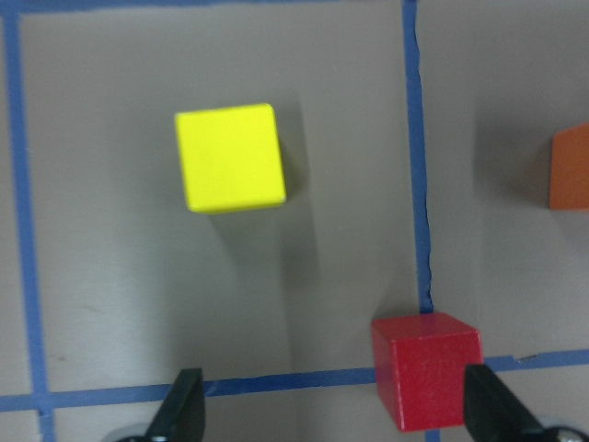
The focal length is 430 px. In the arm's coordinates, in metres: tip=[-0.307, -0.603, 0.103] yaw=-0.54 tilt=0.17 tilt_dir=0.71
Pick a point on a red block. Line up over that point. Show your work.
Red block: pixel (424, 352)
Spot straight below the gripper: (309, 323)
Gap right in the image ≈ 0.058 m
Gap up in the image ≈ -0.009 m
Image right, in the arm's axes = (cos(yaw), sin(yaw)) = (cos(-0.54), sin(-0.54)) = (0.858, -0.514)
Image up, in the arm's axes = (-sin(yaw), cos(yaw)) = (0.514, 0.858)
Move = gap right × image right + gap up × image up = 0.058 × (0.858, -0.514) + (-0.009) × (0.514, 0.858) = (0.045, -0.038) m
New position = tip + move = (-0.307, -0.603) + (0.045, -0.038) = (-0.262, -0.641) m
Distance to move = √(0.045² + (-0.038)²) = 0.059 m
Lined up already (within 0.02 m)? 0.059 ≥ 0.02, so no
